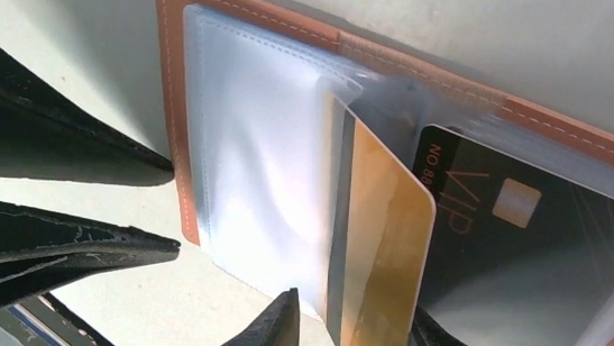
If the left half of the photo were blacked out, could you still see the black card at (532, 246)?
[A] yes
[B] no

A

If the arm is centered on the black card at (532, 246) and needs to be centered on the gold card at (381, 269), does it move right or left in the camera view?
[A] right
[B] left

B

